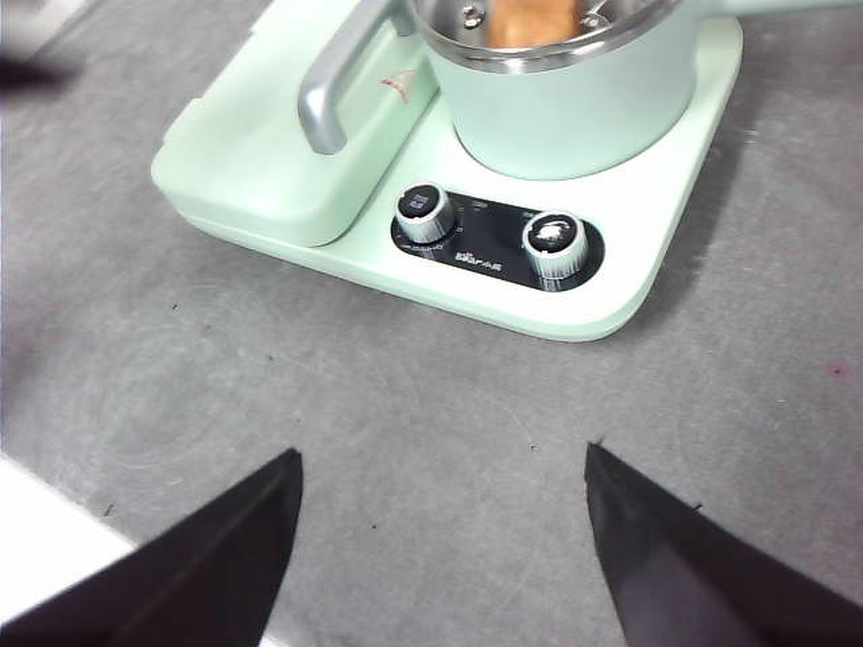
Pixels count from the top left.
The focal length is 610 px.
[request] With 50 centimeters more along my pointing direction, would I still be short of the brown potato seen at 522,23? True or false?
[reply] false
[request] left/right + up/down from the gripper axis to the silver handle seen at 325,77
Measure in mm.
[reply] 70 millimeters to the left; 76 millimeters up
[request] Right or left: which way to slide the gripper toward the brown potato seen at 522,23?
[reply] right
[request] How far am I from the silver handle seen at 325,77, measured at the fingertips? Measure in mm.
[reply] 306 millimeters
